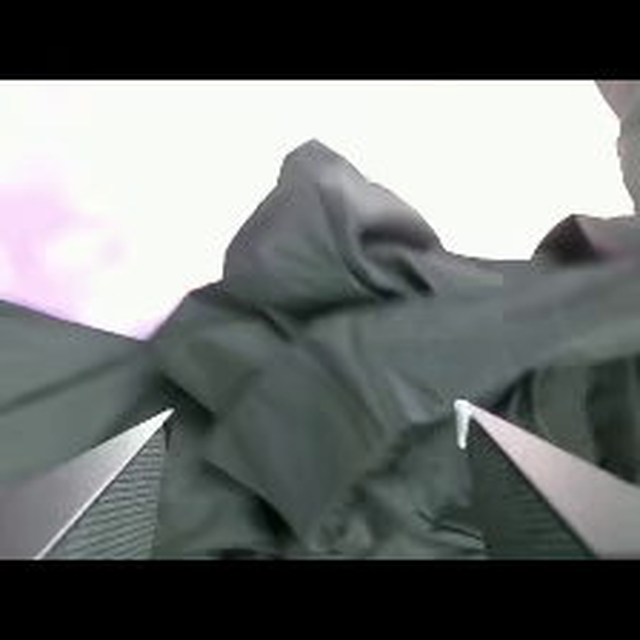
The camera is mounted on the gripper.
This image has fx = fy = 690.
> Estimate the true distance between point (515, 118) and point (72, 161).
approximately 258 mm
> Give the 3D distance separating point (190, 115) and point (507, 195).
approximately 193 mm
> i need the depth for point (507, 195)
approximately 415 mm
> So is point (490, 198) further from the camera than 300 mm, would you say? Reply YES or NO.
YES
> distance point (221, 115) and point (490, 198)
approximately 166 mm
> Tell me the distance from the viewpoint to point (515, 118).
approximately 412 mm
